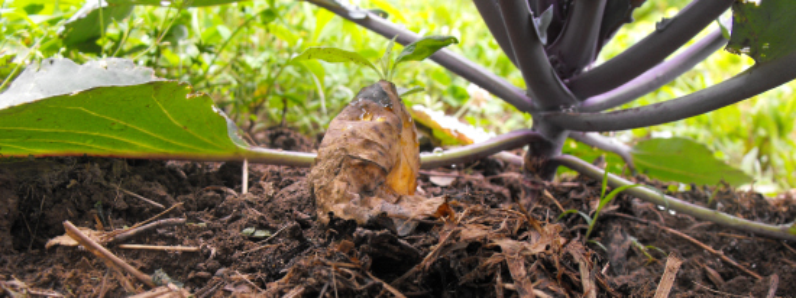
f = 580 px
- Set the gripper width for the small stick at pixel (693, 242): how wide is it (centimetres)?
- 0.3 centimeters
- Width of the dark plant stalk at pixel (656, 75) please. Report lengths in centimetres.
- 1.2 centimeters
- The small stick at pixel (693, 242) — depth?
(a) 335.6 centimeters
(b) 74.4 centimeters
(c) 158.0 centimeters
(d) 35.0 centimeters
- (d)
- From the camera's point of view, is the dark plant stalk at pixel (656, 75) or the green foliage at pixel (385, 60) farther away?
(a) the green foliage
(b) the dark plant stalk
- (b)
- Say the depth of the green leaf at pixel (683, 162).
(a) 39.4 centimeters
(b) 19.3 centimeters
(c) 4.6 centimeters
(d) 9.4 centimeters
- (a)
